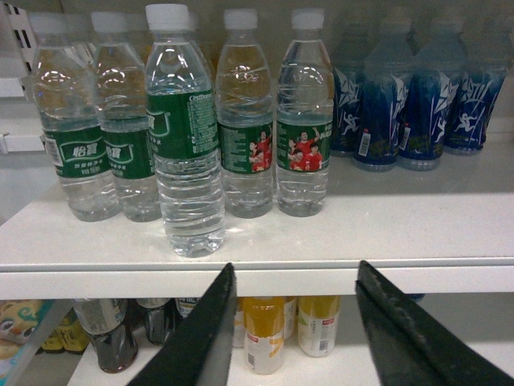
Question: Width of the dark green wrap label please. In m, please.
Answer: 0.055 m

Question: How far does the dark green wrap label lie from the point of view of this shot, in m?
Answer: 0.262 m

